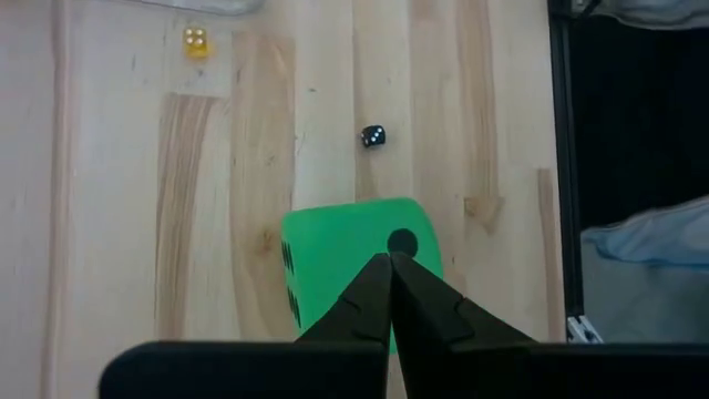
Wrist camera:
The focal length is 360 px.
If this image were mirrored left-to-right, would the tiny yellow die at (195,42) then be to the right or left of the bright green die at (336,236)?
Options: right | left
right

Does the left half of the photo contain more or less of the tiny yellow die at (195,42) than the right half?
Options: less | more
more

